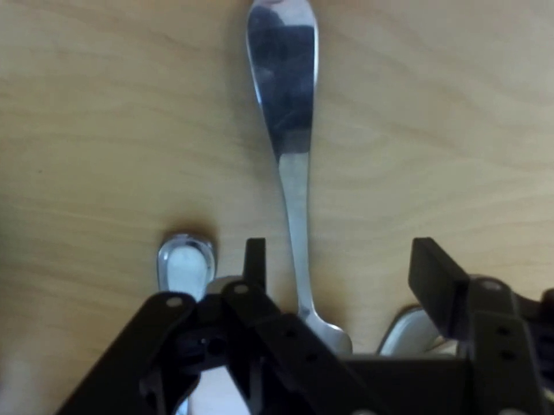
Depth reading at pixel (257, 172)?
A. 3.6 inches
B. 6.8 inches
B
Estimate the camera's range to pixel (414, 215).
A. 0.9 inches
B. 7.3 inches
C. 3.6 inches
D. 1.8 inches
B
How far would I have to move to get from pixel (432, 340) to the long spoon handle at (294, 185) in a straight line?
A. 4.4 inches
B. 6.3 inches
A
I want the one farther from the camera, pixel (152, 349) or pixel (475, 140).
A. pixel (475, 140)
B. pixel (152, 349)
A
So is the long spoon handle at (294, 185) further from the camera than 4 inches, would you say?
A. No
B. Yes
B
